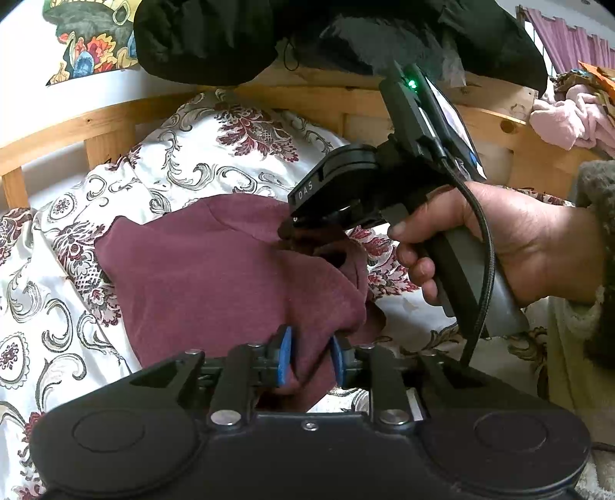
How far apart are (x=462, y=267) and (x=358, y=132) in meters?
0.445

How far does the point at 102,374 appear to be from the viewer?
7.35 inches

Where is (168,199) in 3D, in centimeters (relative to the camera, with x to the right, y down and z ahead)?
(-19.9, -9.5, 36.2)

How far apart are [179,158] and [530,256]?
47.1 cm

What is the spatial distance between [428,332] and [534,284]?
11.3 cm

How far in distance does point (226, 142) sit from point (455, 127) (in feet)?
1.206

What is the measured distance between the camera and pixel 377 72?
0.378 m

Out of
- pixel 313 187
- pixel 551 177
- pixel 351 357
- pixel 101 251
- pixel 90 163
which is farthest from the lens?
pixel 90 163

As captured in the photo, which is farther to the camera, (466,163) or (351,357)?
(466,163)

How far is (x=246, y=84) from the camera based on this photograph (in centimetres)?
58.0

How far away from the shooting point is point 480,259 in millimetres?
149

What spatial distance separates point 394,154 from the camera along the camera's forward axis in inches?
6.25

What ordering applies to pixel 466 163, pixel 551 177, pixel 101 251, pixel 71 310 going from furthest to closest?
pixel 551 177 → pixel 101 251 → pixel 71 310 → pixel 466 163

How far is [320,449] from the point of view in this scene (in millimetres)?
51

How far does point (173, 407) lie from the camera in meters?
0.060

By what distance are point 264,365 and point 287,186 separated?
0.344 meters

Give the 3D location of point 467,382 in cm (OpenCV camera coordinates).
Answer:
(4.7, 3.5, 7.3)

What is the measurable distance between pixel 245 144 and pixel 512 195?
0.402m

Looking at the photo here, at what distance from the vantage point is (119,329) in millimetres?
231

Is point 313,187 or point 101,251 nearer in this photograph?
point 313,187

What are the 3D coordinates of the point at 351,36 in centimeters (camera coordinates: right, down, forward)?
(6.2, -36.1, 34.5)

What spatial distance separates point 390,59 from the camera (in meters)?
0.345
